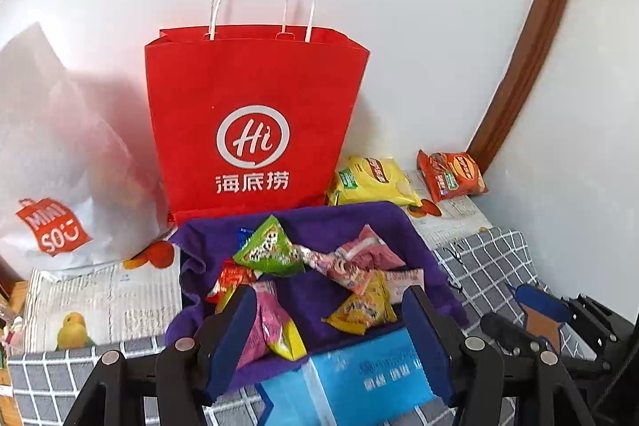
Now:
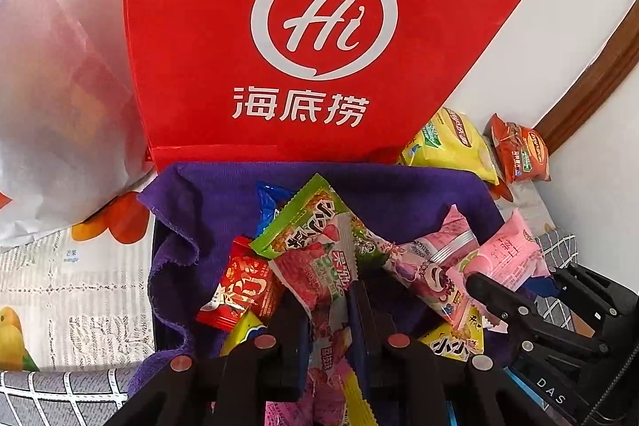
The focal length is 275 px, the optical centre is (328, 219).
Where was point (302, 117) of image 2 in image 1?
[254, 188]
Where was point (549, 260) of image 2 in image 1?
[480, 254]
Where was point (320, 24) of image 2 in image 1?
[250, 140]
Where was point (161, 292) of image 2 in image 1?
[186, 284]
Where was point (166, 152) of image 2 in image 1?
[182, 214]
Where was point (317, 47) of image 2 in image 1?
[251, 151]
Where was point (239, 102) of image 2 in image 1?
[219, 184]
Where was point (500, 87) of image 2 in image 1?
[415, 128]
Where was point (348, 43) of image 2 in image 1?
[266, 146]
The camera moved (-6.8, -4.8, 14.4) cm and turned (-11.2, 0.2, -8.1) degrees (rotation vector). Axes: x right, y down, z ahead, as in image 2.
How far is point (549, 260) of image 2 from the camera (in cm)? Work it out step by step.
Match in image 1: (480, 254)
Lens distortion: too large to triangulate
Depth ≈ 31.7 cm
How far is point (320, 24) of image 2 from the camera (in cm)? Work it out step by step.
Match in image 1: (250, 140)
Lens distortion: too large to triangulate
Depth ≈ 12.4 cm
